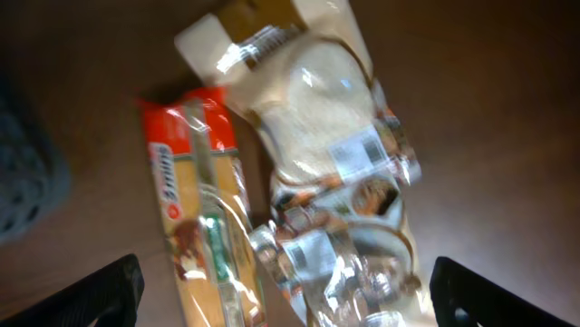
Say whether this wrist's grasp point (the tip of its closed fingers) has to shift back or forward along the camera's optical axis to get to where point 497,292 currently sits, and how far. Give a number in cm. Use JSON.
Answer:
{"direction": "back", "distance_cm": 2.6}

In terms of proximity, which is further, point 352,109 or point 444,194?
point 444,194

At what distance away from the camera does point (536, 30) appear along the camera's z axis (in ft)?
0.946

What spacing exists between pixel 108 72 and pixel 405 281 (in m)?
0.373

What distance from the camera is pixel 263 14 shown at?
0.275 meters

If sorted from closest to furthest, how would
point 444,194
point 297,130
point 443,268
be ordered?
point 443,268, point 297,130, point 444,194

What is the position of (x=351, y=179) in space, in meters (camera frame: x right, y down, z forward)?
(0.062, 0.016, 0.286)

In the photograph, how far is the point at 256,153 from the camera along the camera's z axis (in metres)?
0.304

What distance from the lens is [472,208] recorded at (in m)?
0.305

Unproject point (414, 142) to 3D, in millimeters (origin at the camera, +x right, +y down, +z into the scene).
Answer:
(131, -21, 302)

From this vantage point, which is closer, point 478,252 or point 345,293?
point 345,293

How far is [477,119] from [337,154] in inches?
5.92

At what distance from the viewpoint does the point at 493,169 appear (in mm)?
301

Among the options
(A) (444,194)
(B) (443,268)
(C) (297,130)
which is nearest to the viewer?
(B) (443,268)

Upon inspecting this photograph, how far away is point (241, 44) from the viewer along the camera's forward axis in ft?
0.917

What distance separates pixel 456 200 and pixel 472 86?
0.117 meters

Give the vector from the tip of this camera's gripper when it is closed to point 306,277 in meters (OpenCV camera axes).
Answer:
(0.020, 0.079, 0.198)

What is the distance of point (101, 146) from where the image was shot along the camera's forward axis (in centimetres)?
31.4

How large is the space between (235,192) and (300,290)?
11.9 cm

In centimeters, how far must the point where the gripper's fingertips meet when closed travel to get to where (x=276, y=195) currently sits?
19.7

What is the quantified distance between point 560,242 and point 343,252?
232mm

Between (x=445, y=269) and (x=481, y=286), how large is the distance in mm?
15

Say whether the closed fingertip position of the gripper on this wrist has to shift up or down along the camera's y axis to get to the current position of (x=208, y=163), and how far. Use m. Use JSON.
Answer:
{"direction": "up", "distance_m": 0.034}

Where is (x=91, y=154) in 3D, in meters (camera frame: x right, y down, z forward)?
(-0.212, -0.009, 0.315)

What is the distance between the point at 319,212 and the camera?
0.289m

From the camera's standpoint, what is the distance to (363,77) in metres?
0.278

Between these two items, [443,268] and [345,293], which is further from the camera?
[345,293]
